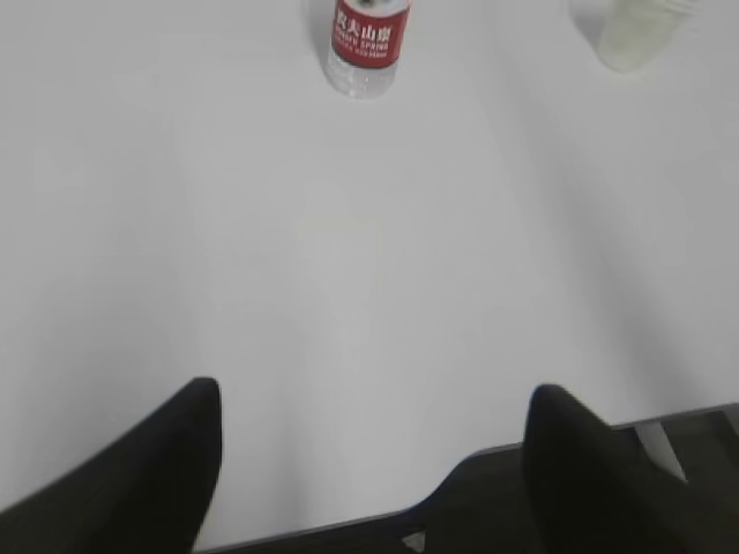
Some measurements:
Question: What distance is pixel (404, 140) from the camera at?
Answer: Around 48.6 centimeters.

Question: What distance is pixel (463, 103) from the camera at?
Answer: Around 52.4 centimeters.

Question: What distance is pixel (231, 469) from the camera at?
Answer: Around 31.8 centimeters.

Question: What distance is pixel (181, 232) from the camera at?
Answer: Around 40.2 centimeters.

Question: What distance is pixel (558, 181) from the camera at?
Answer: Around 48.3 centimeters.

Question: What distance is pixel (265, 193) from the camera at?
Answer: Around 43.2 centimeters.

